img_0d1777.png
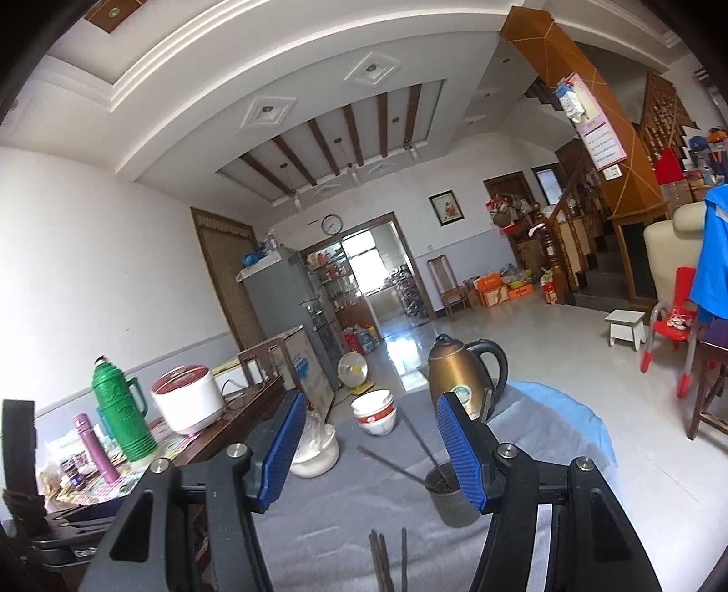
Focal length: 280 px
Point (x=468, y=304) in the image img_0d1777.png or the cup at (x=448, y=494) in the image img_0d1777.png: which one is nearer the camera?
The cup at (x=448, y=494) in the image img_0d1777.png is nearer the lens.

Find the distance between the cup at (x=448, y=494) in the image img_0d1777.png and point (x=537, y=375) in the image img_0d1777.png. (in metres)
Close to 1.8 metres.

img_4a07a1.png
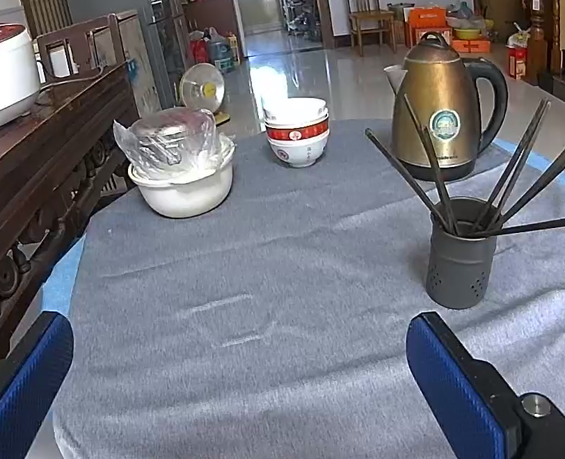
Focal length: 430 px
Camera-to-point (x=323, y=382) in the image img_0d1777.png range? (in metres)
Around 2.8 metres.

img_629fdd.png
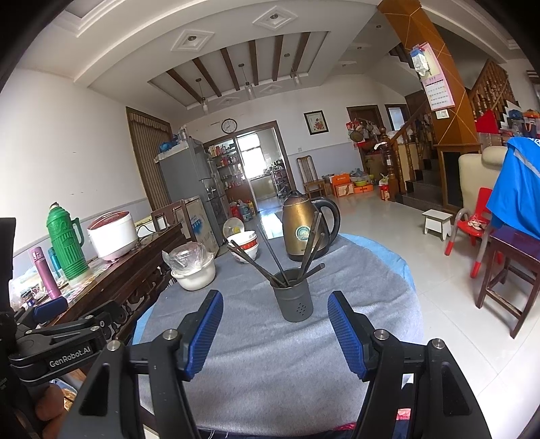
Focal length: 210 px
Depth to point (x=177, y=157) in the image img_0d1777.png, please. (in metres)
Close to 1.7 metres.

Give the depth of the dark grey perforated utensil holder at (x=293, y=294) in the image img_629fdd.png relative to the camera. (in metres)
That's 0.4 metres.

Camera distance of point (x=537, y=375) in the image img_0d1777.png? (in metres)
Its depth is about 1.7 metres.

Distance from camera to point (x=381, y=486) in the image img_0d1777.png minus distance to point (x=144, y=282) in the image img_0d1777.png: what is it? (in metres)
About -1.0 metres.

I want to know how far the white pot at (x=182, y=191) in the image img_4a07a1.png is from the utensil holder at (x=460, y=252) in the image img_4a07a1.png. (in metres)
Looks like 0.4 metres.

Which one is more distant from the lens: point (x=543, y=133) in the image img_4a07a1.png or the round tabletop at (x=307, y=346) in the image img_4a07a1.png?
Point (x=543, y=133) in the image img_4a07a1.png is deeper.

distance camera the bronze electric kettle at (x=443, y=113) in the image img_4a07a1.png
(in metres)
Around 0.6 metres.

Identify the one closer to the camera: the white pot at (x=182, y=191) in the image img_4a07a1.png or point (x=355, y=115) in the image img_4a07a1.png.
The white pot at (x=182, y=191) in the image img_4a07a1.png is nearer.

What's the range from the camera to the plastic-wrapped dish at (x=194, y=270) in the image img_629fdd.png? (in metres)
I'd say 0.7 metres.

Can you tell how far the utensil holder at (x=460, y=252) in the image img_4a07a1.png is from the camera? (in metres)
About 0.4 metres from the camera.

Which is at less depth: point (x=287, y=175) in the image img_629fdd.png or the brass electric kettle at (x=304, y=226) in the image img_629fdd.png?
It looks like the brass electric kettle at (x=304, y=226) in the image img_629fdd.png is nearer.

